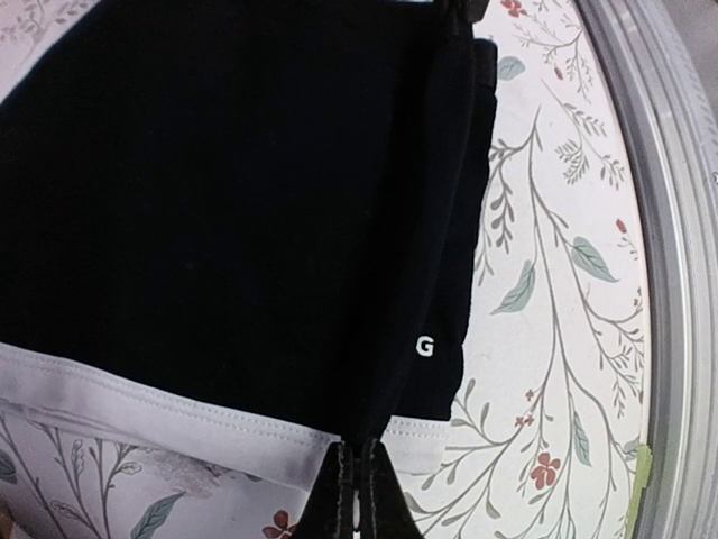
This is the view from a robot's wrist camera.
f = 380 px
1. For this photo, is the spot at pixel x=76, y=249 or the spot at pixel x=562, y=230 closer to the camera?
spot at pixel x=76, y=249
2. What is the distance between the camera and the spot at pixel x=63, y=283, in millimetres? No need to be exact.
97
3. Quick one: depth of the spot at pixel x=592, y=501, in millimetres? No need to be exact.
131
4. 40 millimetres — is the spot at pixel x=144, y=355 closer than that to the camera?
no
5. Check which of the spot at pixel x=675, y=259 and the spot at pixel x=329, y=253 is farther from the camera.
spot at pixel x=675, y=259
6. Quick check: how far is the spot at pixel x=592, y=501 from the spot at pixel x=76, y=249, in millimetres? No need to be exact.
232
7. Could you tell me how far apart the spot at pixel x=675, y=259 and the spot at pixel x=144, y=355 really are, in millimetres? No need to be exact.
261
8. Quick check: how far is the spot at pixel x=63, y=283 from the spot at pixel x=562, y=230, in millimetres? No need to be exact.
191
